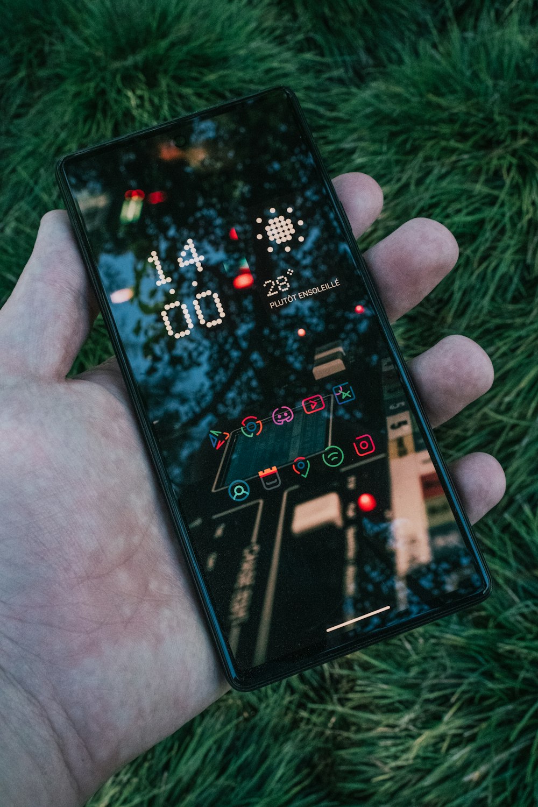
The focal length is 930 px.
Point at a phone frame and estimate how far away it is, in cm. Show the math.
Pixel: (153, 444)
Endpoints: (167, 124), (351, 652)
Span in the image = √((351 − 167)² + (652 − 124)²) = 559 px
True span ≈ 15.3 cm
Distance from the camera = focal length × true span / span in the image = 930 × 15.3 / 559 = 25.5 cm
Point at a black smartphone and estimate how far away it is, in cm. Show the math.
Pixel: (270, 390)
Endpoints: (169, 124), (367, 644)
Span in the image = √((367 − 169)² + (644 − 124)²) = 556 px
True span ≈ 15.5 cm
Distance from the camera = focal length × true span / span in the image = 930 × 15.5 / 556 = 25.9 cm
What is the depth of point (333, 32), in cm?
35.6
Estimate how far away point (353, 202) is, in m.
0.278
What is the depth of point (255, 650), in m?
0.245
